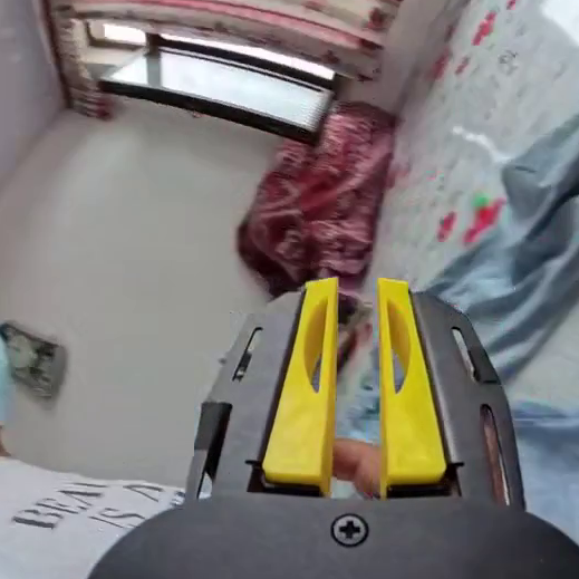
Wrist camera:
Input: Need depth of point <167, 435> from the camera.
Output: about 1.39 meters
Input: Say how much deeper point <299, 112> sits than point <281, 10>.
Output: about 0.47 meters
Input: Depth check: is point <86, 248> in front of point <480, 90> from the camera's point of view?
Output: nope
